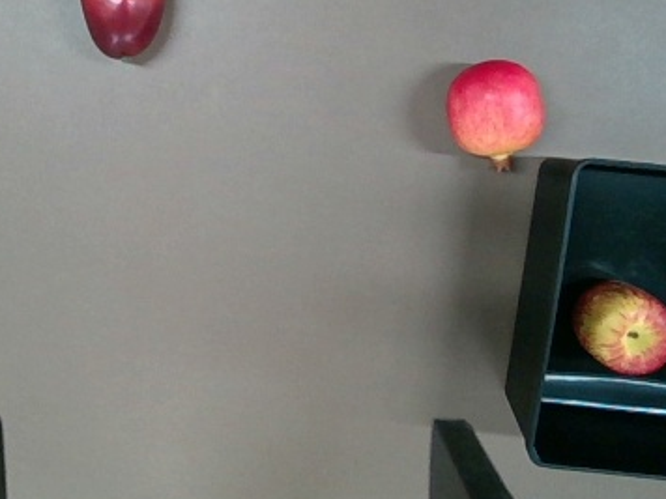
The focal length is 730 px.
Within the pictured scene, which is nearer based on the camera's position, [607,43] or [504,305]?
[607,43]

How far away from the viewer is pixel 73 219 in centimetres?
63.7

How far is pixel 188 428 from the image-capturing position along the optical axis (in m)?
0.688

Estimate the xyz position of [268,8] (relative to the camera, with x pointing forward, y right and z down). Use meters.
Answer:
(0.600, -0.055, -0.206)

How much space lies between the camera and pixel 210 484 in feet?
2.302

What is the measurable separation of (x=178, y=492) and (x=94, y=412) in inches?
4.40

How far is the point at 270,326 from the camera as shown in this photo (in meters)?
0.667

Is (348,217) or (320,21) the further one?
(348,217)

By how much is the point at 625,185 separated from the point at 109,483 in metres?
0.547

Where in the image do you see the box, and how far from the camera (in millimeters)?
[554, 290], 567 millimeters

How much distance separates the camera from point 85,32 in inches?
23.59

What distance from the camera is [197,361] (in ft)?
2.207

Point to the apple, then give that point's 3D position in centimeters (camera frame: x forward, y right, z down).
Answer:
(625, 326), at (60.9, 23.1, 5.9)

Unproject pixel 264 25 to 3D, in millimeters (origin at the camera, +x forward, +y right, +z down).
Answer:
(603, -59, -192)

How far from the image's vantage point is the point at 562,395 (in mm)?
695

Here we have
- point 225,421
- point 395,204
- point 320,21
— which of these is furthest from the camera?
point 225,421

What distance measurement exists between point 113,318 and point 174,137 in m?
0.179

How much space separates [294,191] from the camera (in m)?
0.638

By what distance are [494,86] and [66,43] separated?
1.187 ft
